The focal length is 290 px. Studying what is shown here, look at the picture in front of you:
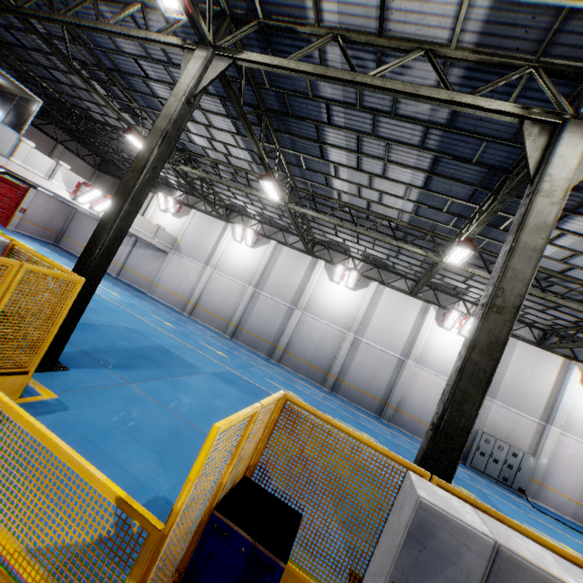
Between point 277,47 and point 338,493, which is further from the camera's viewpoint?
point 277,47

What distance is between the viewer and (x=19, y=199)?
23.6 metres

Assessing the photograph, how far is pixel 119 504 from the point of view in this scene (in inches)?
81.7

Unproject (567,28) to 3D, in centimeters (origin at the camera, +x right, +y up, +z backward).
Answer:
(436, 416, -461)

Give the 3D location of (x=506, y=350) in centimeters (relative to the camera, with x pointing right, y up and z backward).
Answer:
(1295, -353, -1752)

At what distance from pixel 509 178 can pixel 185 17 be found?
8.06 metres

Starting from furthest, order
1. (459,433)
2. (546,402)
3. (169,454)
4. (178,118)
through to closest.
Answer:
(546,402), (178,118), (169,454), (459,433)

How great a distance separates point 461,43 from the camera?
5449mm

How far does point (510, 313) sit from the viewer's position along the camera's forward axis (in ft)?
14.2

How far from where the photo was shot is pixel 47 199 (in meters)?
25.3

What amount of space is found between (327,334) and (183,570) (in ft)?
57.5

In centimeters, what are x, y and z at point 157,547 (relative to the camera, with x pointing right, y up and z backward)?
(-92, -176, -201)

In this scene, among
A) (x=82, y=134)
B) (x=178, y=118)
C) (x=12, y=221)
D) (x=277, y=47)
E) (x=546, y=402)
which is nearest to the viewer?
(x=178, y=118)

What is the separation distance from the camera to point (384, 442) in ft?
43.9

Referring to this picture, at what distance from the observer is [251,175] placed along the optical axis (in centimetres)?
1507

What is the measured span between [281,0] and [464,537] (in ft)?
30.6

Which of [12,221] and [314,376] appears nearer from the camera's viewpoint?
[314,376]

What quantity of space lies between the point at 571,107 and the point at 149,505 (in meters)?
9.76

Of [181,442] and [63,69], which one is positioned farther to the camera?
[63,69]

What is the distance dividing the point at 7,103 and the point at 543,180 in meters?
31.0

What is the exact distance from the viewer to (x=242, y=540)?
2.67 metres

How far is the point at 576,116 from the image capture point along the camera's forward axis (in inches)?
188

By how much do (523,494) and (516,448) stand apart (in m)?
2.23
